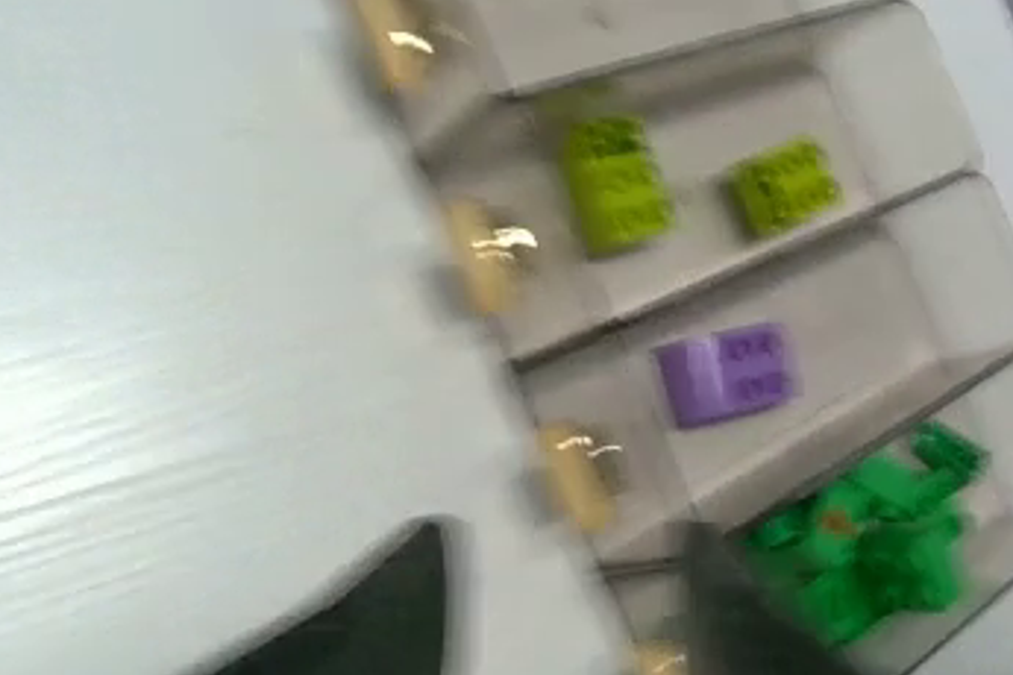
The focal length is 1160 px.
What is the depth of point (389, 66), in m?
0.384
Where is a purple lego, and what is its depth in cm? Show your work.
Location: (729, 374)
Edges: (664, 390), (787, 359)
Span in the image = sqrt((787 - 664)^2 + (390 - 359)^2) = 127 px
True span: about 5.2 cm
Depth = focal length * true span / span in the image = 1160 * 5.2 / 127 = 47.5 cm
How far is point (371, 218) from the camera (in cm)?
39.8
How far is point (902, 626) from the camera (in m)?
0.457
